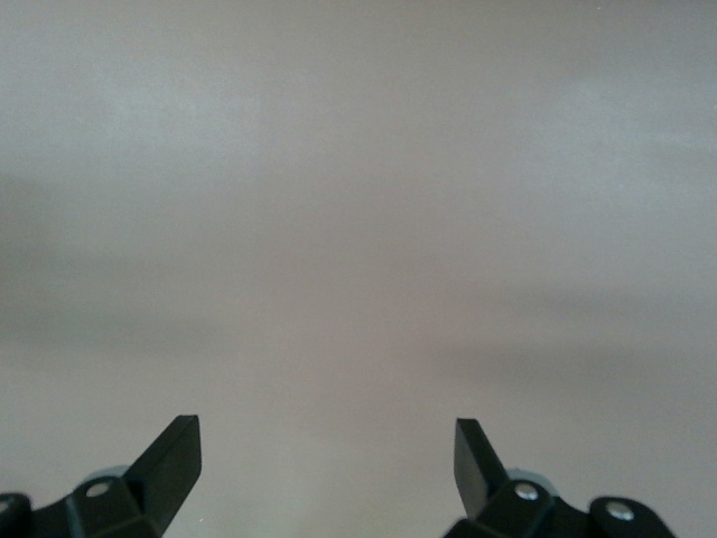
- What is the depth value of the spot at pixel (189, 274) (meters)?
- 0.527 meters
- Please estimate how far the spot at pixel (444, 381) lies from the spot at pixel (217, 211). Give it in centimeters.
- 34.3 centimeters
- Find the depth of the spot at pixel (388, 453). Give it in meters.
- 0.555 meters
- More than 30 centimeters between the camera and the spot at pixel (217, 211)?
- yes
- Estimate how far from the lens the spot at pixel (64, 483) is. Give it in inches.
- 23.1 inches
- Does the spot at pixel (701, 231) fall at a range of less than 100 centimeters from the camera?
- yes
